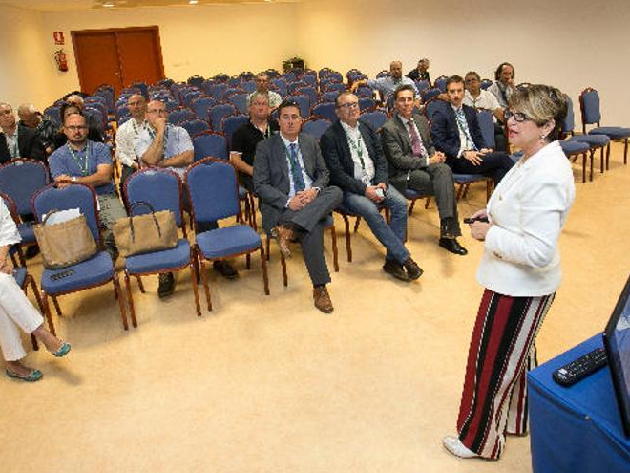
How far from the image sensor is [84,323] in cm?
357

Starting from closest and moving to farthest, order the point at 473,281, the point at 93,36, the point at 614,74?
the point at 473,281, the point at 614,74, the point at 93,36

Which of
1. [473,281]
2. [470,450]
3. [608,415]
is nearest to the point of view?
[608,415]

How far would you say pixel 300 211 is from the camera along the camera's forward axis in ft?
12.3

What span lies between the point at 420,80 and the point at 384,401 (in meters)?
7.66

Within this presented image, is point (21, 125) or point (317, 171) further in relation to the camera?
point (21, 125)

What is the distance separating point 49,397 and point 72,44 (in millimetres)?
15081

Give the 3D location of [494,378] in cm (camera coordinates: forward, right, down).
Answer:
(203, 72, 57)

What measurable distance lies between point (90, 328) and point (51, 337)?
0.48 metres

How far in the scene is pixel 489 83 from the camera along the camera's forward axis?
7.85 meters

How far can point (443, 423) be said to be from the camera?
8.30 ft

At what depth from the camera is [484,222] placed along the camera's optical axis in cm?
208

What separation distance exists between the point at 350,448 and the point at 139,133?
3619mm

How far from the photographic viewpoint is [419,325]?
336cm

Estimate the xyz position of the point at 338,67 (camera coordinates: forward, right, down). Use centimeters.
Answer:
(1609, 74, -547)

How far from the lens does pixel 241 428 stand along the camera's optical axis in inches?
100

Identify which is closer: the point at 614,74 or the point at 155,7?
the point at 614,74

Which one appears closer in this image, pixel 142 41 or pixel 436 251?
pixel 436 251

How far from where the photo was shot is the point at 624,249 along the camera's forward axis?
424cm

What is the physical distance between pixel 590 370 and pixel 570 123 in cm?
557

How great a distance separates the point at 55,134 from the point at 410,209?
3911 mm

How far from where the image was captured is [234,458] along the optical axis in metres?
2.36

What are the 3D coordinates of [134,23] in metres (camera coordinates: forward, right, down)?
(15.27, -5.74, -6.75)
